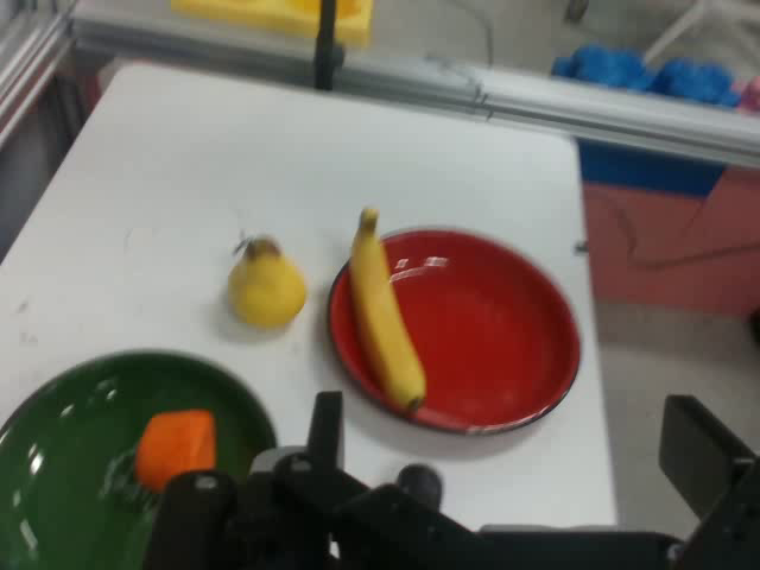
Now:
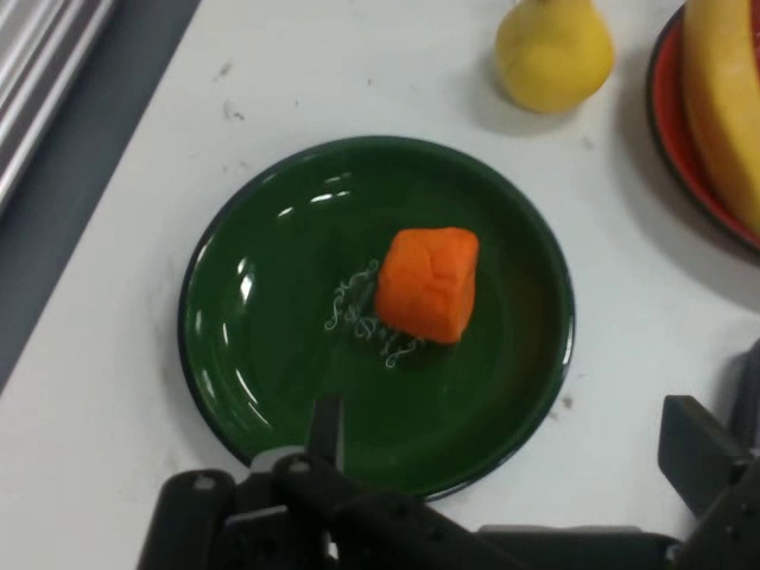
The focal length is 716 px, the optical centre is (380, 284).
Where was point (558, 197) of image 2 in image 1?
[275, 386]
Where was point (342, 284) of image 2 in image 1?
[113, 460]
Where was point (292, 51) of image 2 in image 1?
[79, 290]
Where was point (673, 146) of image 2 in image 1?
[345, 348]
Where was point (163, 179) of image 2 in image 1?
out of view
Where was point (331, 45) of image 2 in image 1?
[111, 285]
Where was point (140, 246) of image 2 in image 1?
out of view
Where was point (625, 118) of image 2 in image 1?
[321, 330]
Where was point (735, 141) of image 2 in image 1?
[378, 344]
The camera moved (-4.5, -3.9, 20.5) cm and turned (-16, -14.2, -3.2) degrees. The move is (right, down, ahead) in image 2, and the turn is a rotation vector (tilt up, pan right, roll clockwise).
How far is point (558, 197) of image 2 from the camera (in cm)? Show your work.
In image 1: (275, 386)
Lens distortion: small
Without the rotation = (275, 386) rotated by (16, 14.2, 3.2) degrees = (455, 183)
Shift in x = 455 - 558 = -103 px
Pixels from centre = 455 - 380 = 75 px
Depth = (focal length * move right - pixels from centre * move ahead) / shift = (716 * (-4.5) - 75 * 20.5) / (-103) = (-3222 - 1537.5) / (-103) = -4759.5 / (-103) = 46.2 cm
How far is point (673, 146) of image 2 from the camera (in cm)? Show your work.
In image 1: (345, 348)
Lens distortion: small
Without the rotation = (345, 348) rotated by (16, 14.2, 3.2) degrees = (528, 148)
Shift in x = 528 - 673 = -145 px
Pixels from centre = 528 - 380 = 148 px
Depth = (focal length * move right - pixels from centre * move ahead) / shift = (716 * (-4.5) - 148 * 20.5) / (-145) = (-3222 - 3034) / (-145) = -6256 / (-145) = 43.1 cm
